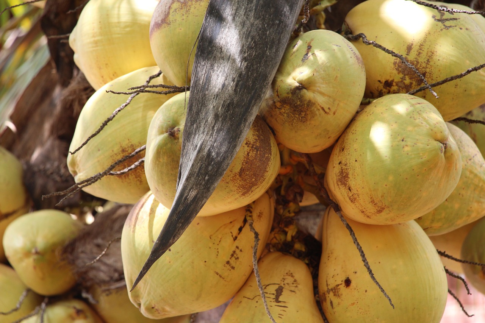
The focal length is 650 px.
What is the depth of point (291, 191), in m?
1.02
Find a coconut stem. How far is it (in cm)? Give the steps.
Location: (345, 223)
Endpoints: (303, 153), (393, 308)
Size in pixels = √((393 − 303)² + (308 − 153)²) = 179 px
True size ≈ 25.4 cm
Depth = focal length × true size ÷ size in pixels = 650 × 25.4 ÷ 179 = 92.2 cm
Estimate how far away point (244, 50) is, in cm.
80.8
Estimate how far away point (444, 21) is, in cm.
94.3
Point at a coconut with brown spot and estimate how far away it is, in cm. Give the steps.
Location: (192, 257)
Endpoints: (125, 280), (269, 228)
Size in pixels = √((269 − 125)² + (280 − 228)²) = 153 px
True size ≈ 22.2 cm
Depth = focal length × true size ÷ size in pixels = 650 × 22.2 ÷ 153 = 94.3 cm
